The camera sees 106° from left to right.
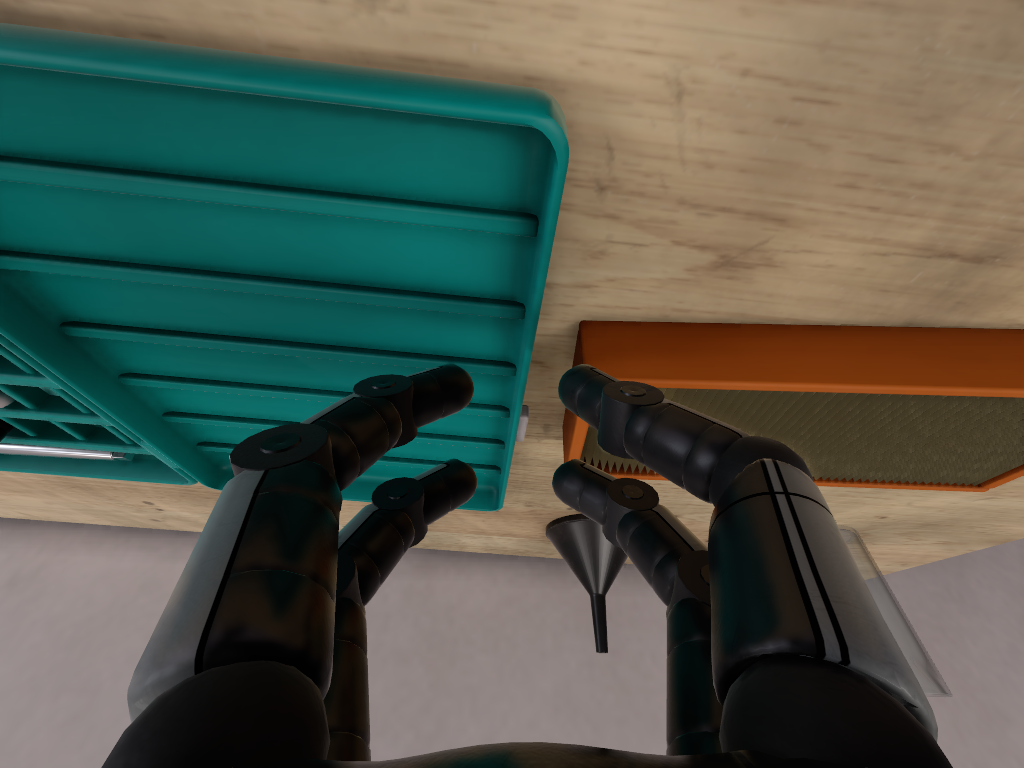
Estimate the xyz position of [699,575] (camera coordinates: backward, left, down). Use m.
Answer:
(-0.093, -0.045, 0.046)

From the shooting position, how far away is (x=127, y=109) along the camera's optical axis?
12.5 centimetres

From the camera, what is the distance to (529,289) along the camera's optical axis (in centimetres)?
16.8

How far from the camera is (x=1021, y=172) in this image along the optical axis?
0.465 feet

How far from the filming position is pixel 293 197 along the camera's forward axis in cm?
14.1

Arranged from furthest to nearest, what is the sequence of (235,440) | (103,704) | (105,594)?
(105,594) → (103,704) → (235,440)

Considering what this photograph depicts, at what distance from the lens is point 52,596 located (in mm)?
509

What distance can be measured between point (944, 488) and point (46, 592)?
95.7cm

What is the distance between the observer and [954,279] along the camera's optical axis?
178mm

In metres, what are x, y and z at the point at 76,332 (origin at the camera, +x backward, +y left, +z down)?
(-0.204, 0.230, -0.027)

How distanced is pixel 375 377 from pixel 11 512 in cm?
79.7

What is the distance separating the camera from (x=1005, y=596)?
61.9cm

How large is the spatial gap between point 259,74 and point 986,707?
3.207 feet

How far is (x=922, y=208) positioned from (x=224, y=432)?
0.419 m

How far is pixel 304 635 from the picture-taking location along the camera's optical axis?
4.5 centimetres

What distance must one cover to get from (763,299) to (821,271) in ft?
0.081

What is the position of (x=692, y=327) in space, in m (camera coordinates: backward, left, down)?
(-0.202, -0.094, -0.030)

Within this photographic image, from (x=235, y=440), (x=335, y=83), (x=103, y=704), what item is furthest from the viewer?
(x=103, y=704)

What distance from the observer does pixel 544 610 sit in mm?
550

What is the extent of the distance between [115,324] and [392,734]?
0.517 m

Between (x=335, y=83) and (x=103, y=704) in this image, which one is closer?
(x=335, y=83)

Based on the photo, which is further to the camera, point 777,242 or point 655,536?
point 777,242

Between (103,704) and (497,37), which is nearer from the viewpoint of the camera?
(497,37)
